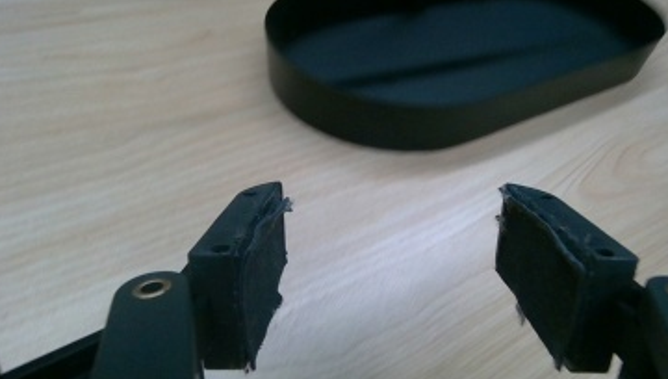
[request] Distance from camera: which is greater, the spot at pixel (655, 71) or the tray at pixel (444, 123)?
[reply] The spot at pixel (655, 71).
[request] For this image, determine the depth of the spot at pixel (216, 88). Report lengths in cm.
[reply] 24 cm.
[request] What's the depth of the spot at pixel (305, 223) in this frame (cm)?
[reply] 17 cm.
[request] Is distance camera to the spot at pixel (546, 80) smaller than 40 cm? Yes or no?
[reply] Yes.
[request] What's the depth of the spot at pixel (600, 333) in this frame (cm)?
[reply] 7 cm.
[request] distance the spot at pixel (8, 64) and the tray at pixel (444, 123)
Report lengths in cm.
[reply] 25 cm.
